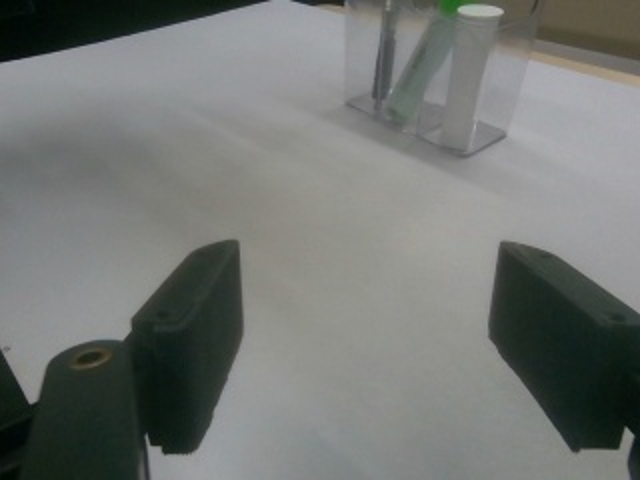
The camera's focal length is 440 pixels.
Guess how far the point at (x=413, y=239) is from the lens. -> ~9.5 inches
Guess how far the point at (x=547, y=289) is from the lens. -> ~3.2 inches
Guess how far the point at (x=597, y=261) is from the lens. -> ~8.9 inches
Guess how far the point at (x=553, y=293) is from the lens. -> ~3.2 inches
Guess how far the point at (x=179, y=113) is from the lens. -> ~14.4 inches
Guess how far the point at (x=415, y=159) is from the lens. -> ~12.0 inches
